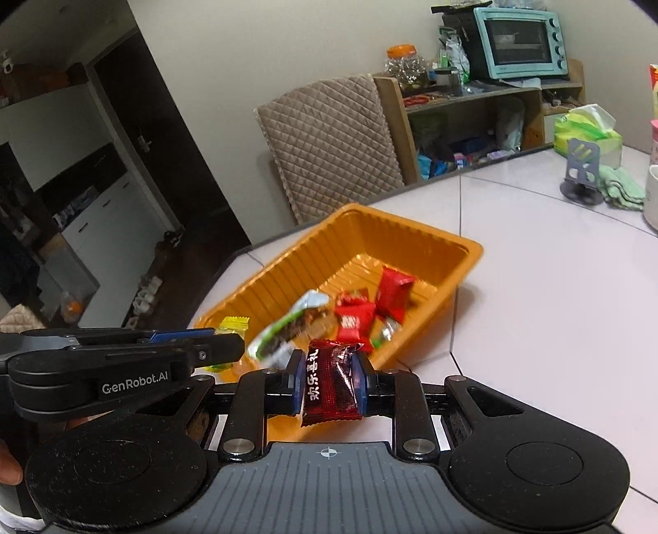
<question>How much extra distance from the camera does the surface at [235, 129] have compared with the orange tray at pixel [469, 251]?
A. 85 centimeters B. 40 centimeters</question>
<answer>A</answer>
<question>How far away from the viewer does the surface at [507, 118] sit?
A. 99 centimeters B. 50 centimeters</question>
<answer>A</answer>
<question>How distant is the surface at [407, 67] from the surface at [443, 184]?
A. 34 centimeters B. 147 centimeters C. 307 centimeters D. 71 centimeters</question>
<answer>D</answer>
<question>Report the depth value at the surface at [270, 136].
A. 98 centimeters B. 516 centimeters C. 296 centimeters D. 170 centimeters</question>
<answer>A</answer>
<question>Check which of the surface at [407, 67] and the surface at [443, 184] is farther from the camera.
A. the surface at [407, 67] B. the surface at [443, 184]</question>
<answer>A</answer>
